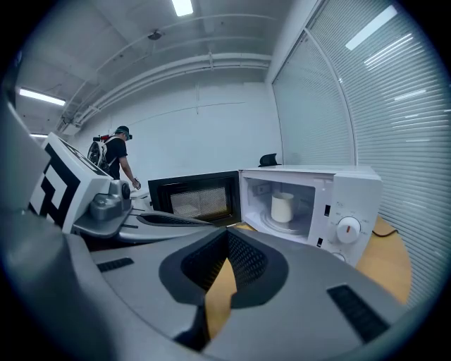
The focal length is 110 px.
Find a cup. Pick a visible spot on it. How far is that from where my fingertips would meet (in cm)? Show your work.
Where the fingertips would meet: at (220, 227), depth ≈ 10.7 cm
Cup: at (282, 207), depth ≈ 35.1 cm
Ahead = object depth - fingertip depth = 35.1 - 10.7 = 24.4 cm
Right of the fingertips ≈ 20.9 cm
Down from the fingertips ≈ 5.5 cm
Distance = √(ahead² + right² + down²) = √(24.4² + 20.9² + 5.5²) = 32.6 cm
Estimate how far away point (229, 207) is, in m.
0.466
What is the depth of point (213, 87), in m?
1.776
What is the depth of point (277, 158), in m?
1.734
